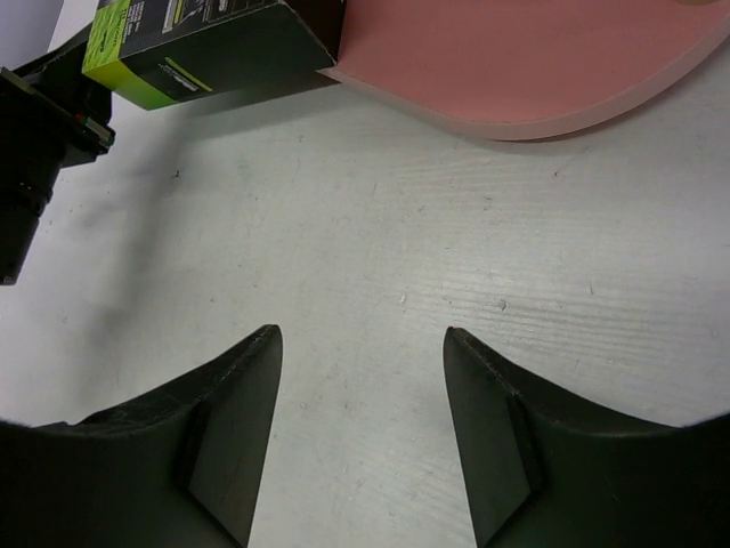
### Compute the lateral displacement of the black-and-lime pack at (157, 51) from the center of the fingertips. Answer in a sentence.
It's 12.6 cm to the left.

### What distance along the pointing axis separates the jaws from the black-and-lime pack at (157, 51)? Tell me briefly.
Looks like 20.4 cm.

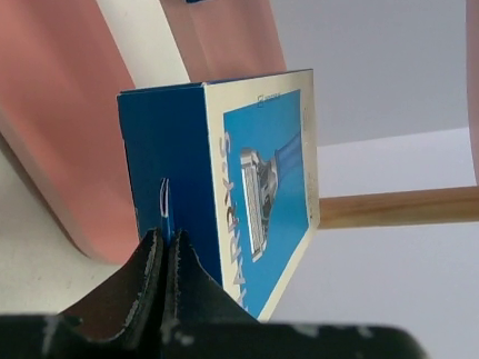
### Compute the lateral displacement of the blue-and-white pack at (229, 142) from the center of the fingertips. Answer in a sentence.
It's 2.1 cm to the right.

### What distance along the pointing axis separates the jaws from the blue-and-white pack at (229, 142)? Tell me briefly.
Looks like 3.6 cm.

